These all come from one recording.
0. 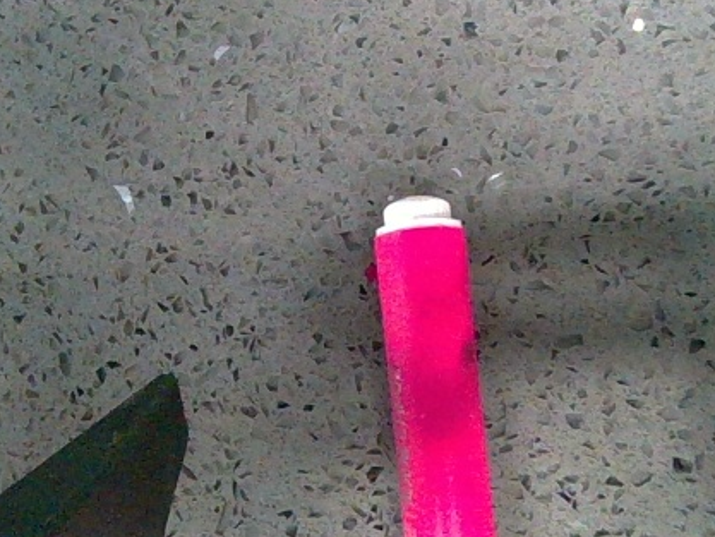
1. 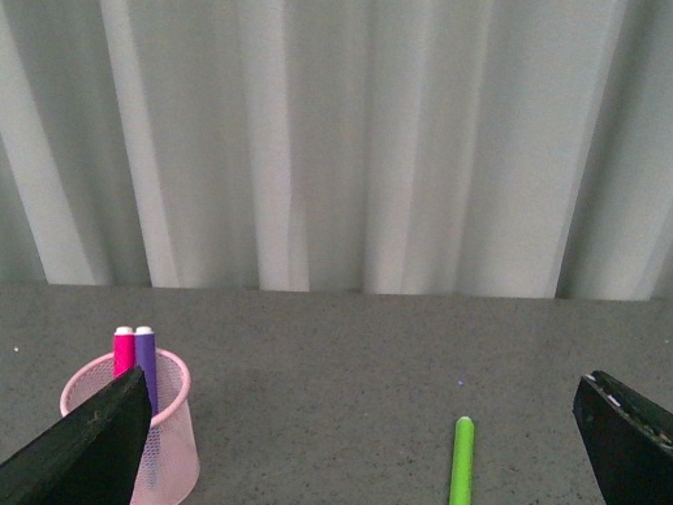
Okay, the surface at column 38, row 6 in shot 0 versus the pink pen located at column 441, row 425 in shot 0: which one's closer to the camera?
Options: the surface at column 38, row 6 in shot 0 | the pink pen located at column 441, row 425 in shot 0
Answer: the pink pen located at column 441, row 425 in shot 0
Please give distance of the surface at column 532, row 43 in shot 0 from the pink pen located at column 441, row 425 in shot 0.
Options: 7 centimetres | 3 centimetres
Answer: 7 centimetres
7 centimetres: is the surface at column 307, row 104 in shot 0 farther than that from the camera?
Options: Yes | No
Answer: Yes
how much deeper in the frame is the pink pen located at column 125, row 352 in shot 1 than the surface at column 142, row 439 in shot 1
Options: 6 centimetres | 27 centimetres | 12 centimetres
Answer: 27 centimetres
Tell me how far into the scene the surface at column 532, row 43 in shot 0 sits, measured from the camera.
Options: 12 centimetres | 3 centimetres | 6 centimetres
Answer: 12 centimetres
